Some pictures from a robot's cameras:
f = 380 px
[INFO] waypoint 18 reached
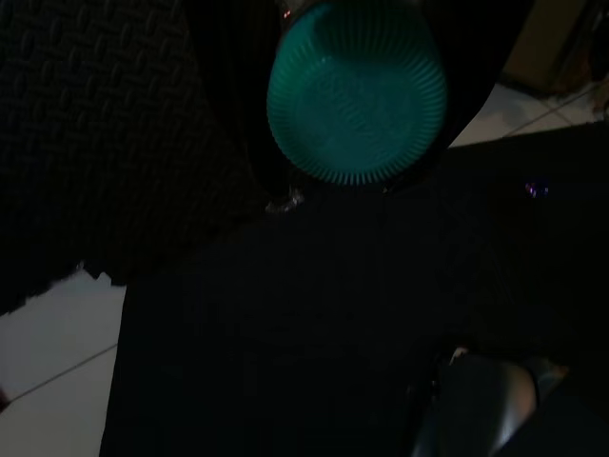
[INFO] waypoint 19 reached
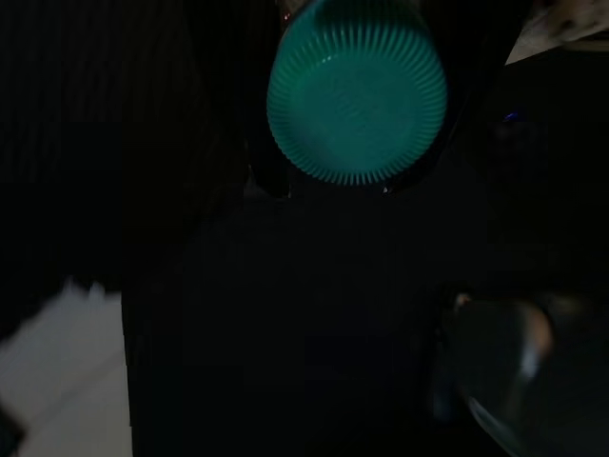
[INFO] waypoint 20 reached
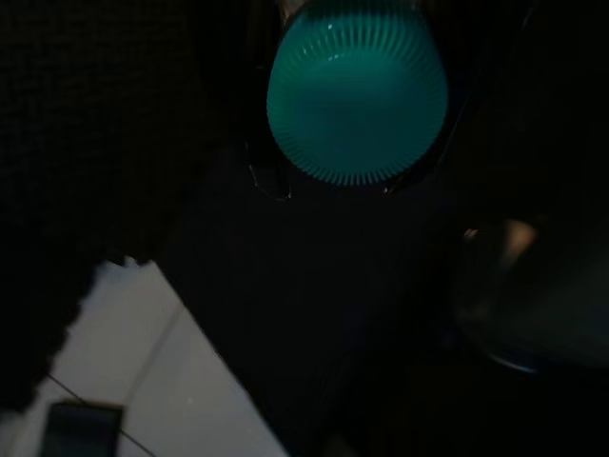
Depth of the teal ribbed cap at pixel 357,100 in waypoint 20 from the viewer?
approx. 2.5 in
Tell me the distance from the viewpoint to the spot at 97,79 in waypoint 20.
approx. 21.1 in
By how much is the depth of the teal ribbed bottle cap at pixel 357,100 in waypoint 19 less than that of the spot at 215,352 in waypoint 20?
22.3 in
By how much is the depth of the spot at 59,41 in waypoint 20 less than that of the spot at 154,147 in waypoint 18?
3.8 in
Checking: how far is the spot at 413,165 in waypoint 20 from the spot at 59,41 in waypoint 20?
approx. 22.9 in
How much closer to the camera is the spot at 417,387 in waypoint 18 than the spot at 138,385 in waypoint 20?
4.6 in
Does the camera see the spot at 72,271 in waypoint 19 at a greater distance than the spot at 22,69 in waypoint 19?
yes
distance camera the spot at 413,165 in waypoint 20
approx. 3.1 in
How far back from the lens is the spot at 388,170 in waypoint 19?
approx. 3.1 in
